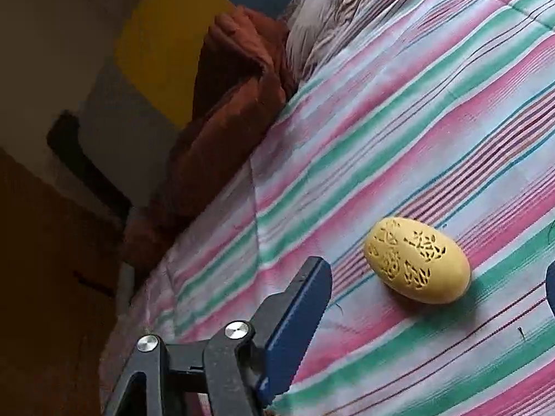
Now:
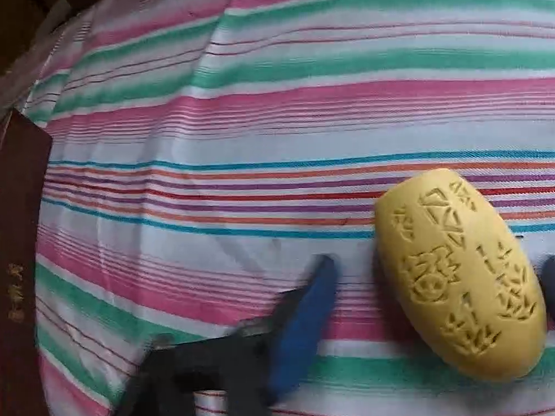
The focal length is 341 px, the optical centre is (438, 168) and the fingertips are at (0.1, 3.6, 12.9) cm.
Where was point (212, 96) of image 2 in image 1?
[276, 262]
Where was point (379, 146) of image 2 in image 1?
[364, 229]
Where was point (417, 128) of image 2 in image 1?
[378, 207]
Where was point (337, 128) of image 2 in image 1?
[343, 235]
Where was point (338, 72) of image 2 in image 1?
[332, 206]
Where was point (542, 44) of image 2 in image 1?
[415, 118]
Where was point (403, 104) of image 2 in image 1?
[368, 201]
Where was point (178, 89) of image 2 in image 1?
[256, 269]
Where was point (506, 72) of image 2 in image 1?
[405, 148]
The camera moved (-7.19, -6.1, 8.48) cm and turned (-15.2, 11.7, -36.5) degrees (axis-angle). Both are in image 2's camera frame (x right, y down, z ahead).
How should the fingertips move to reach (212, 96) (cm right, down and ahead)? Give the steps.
Match in image 1: (276, 262)
Lens distortion: too large to triangulate
Depth by eye ≈ 15.0 cm
Right of the camera ≈ -12.0 cm
Down from the camera ≈ -3.9 cm
From the fingertips = (right, down, depth) - fingertips = (-12.0, -3.9, 15.0) - (0.1, 3.6, 12.9) = (-12.1, -7.5, 2.1) cm
Between the fingers? no
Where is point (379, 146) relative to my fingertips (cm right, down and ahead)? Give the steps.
Match in image 1: (364, 229)
Lens distortion: small
Without the rotation = (364, 229) rotated by (15.2, -11.7, 36.5) degrees = (295, 61)
Disparity in y = 61 - 146 = -85 px
Pixels from centre = 61 - 168 = -107 px
Depth = (focal length · move down - pixels from centre · move ahead) / disparity = (341 · (-6.1) - (-107) · 8.48) / (-85) = (-2080.1 - (-907.36)) / (-85) = -1172.74 / (-85) = 13.8 cm
Right of the camera = (x - centre x) · depth / focal length = (379 - 438) · 13.8 / 341 = -2.4 cm
Down from the camera = (y - centre y) · depth / focal length = (146 - 168) · 13.8 / 341 = -0.9 cm
From the fingertips = (right, down, depth) - fingertips = (-2.4, -0.9, 13.8) - (0.1, 3.6, 12.9) = (-2.5, -4.5, 0.9) cm
Between the fingers? no
